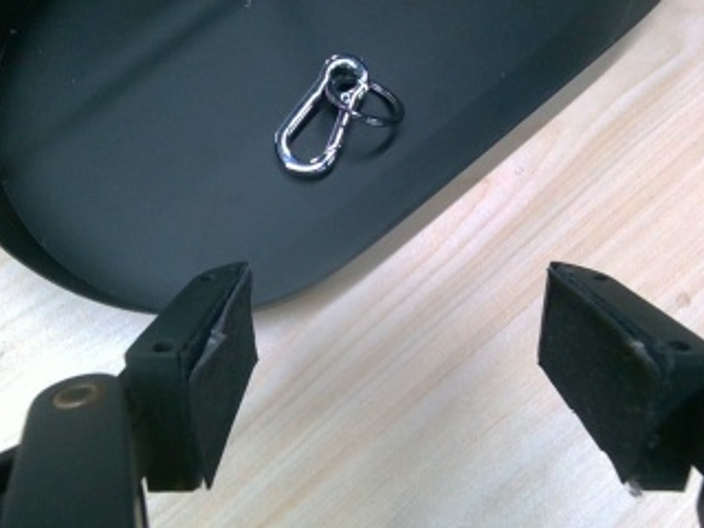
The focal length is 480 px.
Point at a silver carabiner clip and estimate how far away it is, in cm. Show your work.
Pixel: (344, 67)
Edges: (302, 101), (344, 129)
Span in pixels = sqrt((344 - 302)^2 + (129 - 101)^2) = 50 px
Physical span ≈ 1.9 cm
Depth = focal length * physical span / span in pixels = 480 * 1.9 / 50 = 18.2 cm
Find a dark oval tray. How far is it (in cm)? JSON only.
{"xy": [111, 104], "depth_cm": 17.3}
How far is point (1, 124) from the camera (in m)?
0.17
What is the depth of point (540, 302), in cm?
18.4
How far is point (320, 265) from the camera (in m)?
0.17
